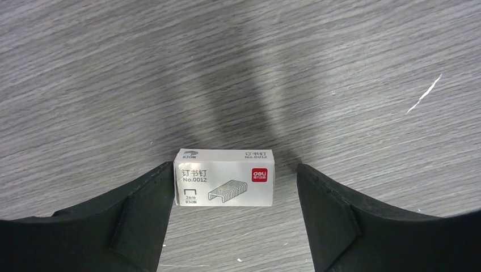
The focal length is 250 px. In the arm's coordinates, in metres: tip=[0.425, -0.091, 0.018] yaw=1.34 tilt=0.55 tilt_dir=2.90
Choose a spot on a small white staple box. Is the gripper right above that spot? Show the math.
Small white staple box: pixel (224, 178)
Spot straight below the gripper: (236, 166)
Error right in the image ≈ -0.006 m
Error up in the image ≈ 0.003 m
Image right, in the arm's axes = (cos(yaw), sin(yaw)) = (cos(1.34), sin(1.34)) = (0.229, 0.973)
Image up, in the arm's axes = (-sin(yaw), cos(yaw)) = (-0.973, 0.229)
Move = error right * image right + error up * image up = -0.006 * (0.229, 0.973) + 0.003 * (-0.973, 0.229) = (-0.004, -0.005) m
Target = tip + move = (0.425, -0.091) + (-0.004, -0.005) = (0.421, -0.096) m
Length of the move = sqrt((-0.004)^2 + (-0.005)^2) = 0.006 m
Lined up (within 0.02 m)? 0.006 < 0.02, so yes
